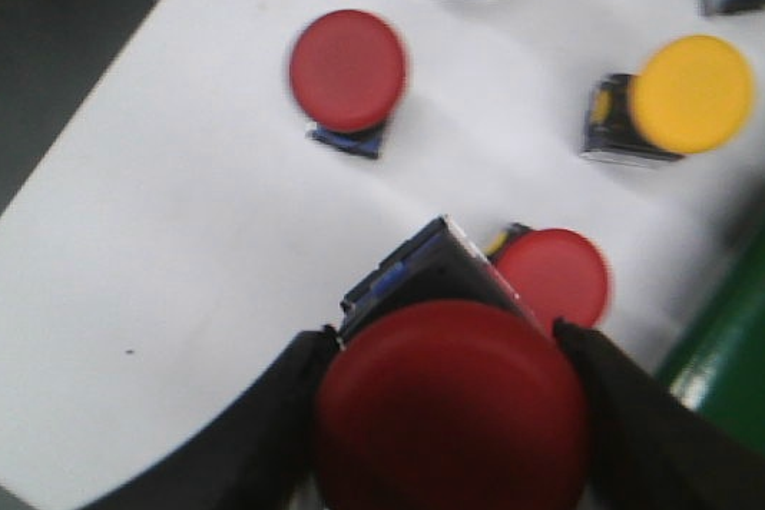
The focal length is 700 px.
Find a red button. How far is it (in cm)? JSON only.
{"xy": [347, 62], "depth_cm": 21.8}
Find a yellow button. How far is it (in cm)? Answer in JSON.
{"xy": [691, 96], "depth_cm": 22.2}
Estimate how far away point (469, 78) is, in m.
0.296
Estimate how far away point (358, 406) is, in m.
0.097
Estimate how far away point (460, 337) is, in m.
0.098
